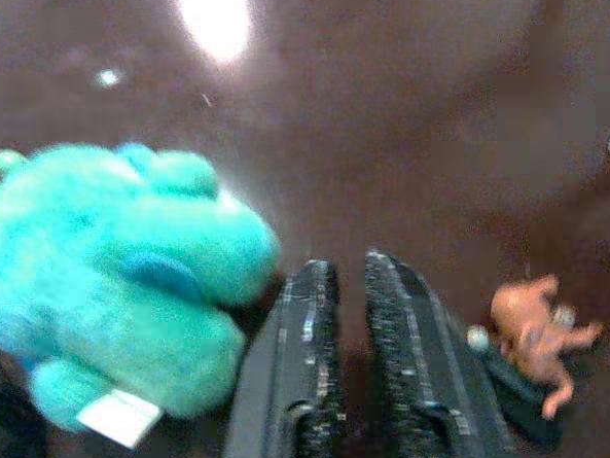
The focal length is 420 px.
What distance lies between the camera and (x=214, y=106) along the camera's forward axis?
19.8 cm

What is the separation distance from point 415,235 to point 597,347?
0.069m

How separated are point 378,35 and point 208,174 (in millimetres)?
133

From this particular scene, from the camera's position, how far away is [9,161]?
0.170 metres

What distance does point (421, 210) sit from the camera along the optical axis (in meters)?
0.170

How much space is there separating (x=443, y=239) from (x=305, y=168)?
0.065 m

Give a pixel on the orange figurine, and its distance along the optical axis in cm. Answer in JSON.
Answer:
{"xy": [530, 325], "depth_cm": 13.0}

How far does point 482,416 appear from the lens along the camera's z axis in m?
0.064

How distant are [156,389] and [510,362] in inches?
4.09

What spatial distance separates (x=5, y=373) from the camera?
137 mm

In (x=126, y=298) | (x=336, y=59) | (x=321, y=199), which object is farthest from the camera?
(x=336, y=59)

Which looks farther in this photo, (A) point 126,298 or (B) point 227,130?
(B) point 227,130

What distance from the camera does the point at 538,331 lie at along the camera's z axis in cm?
13.0

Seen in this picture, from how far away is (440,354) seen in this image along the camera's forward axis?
0.240 feet

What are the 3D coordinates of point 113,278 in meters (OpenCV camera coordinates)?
(-0.051, 0.013, 0.112)

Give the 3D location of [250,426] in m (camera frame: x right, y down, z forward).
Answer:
(-0.008, 0.030, 0.064)

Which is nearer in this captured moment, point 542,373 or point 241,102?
point 542,373

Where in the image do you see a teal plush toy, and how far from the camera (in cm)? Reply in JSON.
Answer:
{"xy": [114, 263], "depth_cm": 11.3}

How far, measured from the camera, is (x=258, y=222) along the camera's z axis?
0.134 meters
